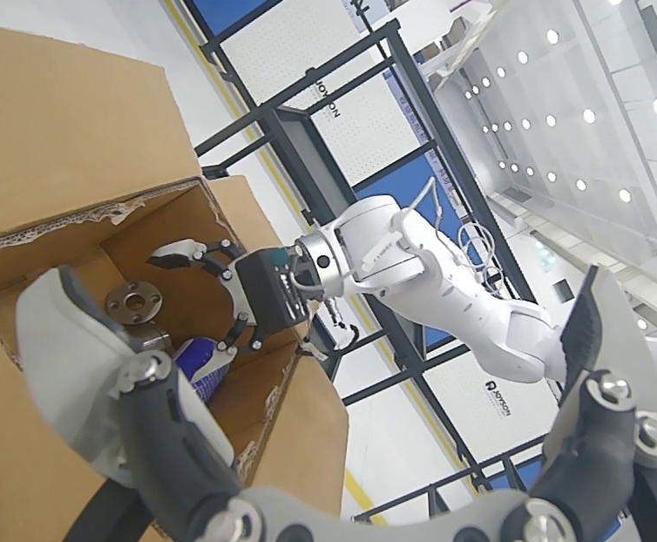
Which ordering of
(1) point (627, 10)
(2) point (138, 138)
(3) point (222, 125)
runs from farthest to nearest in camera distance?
(1) point (627, 10), (3) point (222, 125), (2) point (138, 138)

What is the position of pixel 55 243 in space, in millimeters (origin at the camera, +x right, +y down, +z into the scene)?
(-202, -21, 330)

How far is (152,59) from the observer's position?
89.06 inches

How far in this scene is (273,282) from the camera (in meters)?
0.335

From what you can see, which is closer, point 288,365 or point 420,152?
point 288,365

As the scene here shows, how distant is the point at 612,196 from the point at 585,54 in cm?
229.7

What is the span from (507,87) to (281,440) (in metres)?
6.878

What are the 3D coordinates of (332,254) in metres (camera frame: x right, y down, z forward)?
(0.004, -0.018, 0.434)

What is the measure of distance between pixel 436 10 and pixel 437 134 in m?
4.866

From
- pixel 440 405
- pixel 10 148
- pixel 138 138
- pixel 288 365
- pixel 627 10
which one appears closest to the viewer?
pixel 10 148

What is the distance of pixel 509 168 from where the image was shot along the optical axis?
6311mm

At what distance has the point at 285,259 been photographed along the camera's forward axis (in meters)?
0.357

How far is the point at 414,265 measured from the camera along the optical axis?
1.494 feet

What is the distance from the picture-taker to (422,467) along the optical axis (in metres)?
2.771

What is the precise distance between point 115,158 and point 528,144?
696.9 cm

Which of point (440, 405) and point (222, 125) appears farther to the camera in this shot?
point (440, 405)

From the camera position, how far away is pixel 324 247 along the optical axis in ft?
1.424

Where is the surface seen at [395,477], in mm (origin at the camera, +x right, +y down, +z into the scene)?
(388, 1212, 2445)

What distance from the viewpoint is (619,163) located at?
5450 millimetres

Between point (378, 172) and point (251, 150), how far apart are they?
6.030 feet

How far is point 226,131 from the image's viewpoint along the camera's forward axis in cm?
101.5

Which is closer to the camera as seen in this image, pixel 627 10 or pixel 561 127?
pixel 627 10

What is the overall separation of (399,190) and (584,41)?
4.014 m
